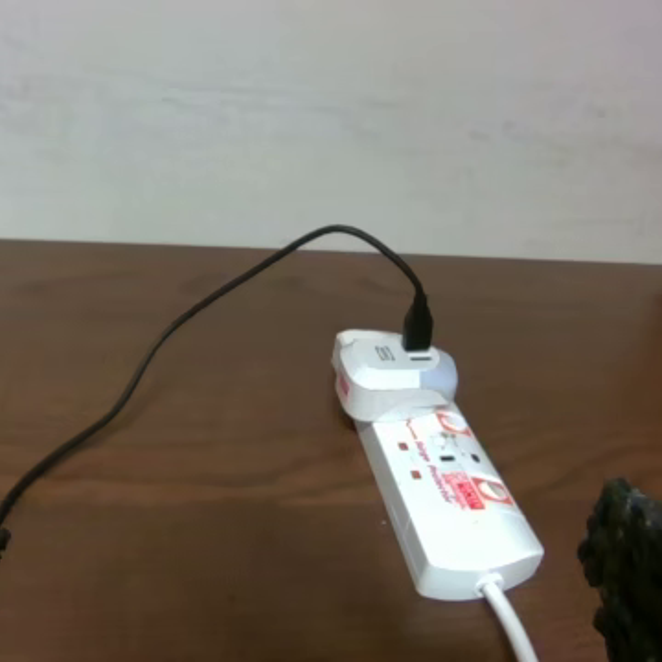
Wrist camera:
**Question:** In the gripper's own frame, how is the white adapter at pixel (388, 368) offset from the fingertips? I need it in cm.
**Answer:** Right by 6.5 cm, down by 9.4 cm, forward by 23.4 cm

